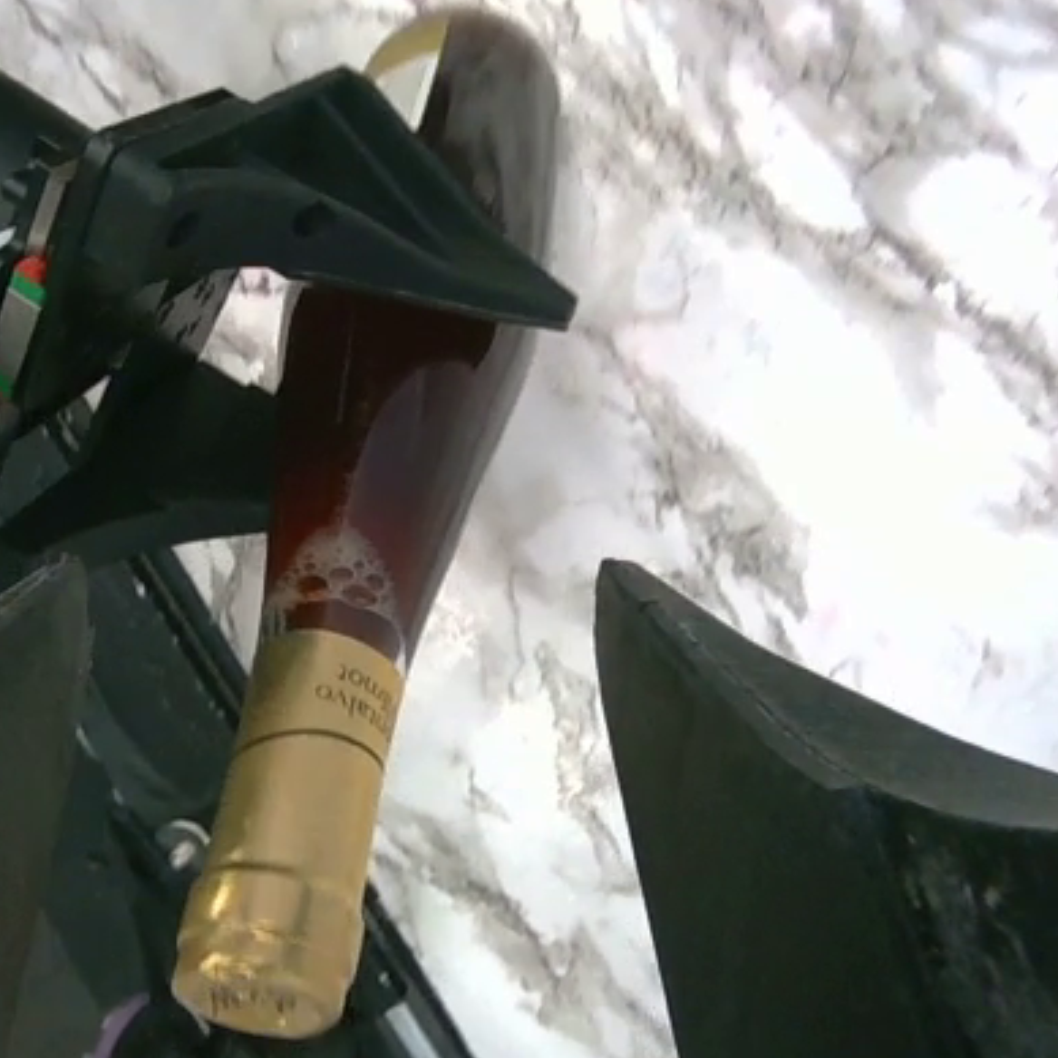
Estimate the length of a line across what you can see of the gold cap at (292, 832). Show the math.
Actual size ≈ 2.7 cm
Edge pixels: (217, 814), (370, 852)
Size in pixels = √((370 − 217)² + (852 − 814)²) = 158 px
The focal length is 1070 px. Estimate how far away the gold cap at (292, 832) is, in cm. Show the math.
Depth = focal length × actual size ÷ size in pixels = 1070 × 2.7 ÷ 158 = 18.3 cm
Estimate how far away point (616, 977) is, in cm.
42.8
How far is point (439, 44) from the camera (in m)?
0.28
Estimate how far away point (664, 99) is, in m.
0.40
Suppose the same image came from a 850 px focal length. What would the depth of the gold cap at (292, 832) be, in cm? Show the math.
Depth = focal length × actual size ÷ size in pixels = 850 × 2.7 ÷ 158 = 14.5 cm
